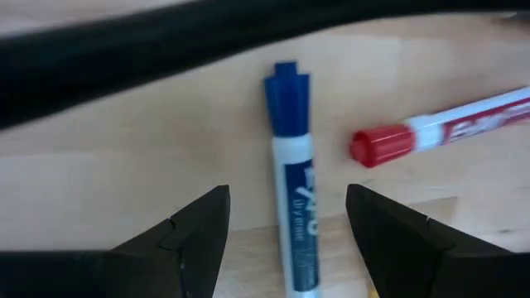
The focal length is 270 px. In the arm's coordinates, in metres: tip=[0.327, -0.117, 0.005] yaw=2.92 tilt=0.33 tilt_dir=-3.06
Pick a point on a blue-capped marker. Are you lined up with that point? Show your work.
Blue-capped marker: at (291, 206)
Spot straight below the gripper: (291, 198)
Offset right in the image ≈ 0.001 m
Offset up in the image ≈ -0.004 m
Image right, in the arm's axes = (cos(yaw), sin(yaw)) = (cos(2.92), sin(2.92)) = (-0.976, 0.220)
Image up, in the arm's axes = (-sin(yaw), cos(yaw)) = (-0.220, -0.976)
Move = offset right × image right + offset up × image up = 0.001 × (-0.976, 0.220) + (-0.004) × (-0.220, -0.976) = (0.000, 0.004) m
New position = tip + move = (0.327, -0.117) + (0.000, 0.004) = (0.327, -0.113) m
Length of the move = √(0.000² + 0.004²) = 0.004 m
Lined up (within 0.02 m)? 0.004 < 0.02, so yes
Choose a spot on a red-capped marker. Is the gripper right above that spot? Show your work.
Red-capped marker: at (438, 132)
Spot straight below the gripper: (291, 198)
Offset right in the image ≈ 0.070 m
Offset up in the image ≈ 0.024 m
Image right, in the arm's axes = (cos(yaw), sin(yaw)) = (cos(2.92), sin(2.92)) = (-0.976, 0.220)
Image up, in the arm's axes = (-sin(yaw), cos(yaw)) = (-0.220, -0.976)
Move = offset right × image right + offset up × image up = 0.070 × (-0.976, 0.220) + 0.024 × (-0.220, -0.976) = (-0.074, -0.008) m
New position = tip + move = (0.327, -0.117) + (-0.074, -0.008) = (0.253, -0.125) m
Length of the move = √((-0.074)² + (-0.008)²) = 0.074 m
Lined up (within 0.02 m)? 0.074 ≥ 0.02, so no
